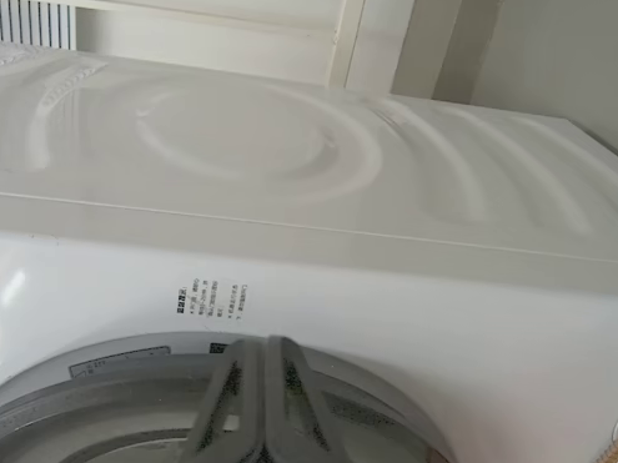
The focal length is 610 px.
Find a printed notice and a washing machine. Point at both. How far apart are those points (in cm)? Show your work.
Printed notice: at (214, 298), depth ≈ 42.1 cm
Washing machine: at (3, 233), depth ≈ 40.3 cm
Offset across the image ≈ 14.4 cm
Depth offset = 42.1 - 40.3 = 1.8 cm
Straight-line distance = sqrt(offset across the image^2 + depth offset^2) = sqrt(14.4^2 + 1.8^2) = 14.5 cm
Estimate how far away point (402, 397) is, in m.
0.464
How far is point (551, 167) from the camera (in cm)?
61.6
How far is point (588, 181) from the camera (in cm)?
59.8
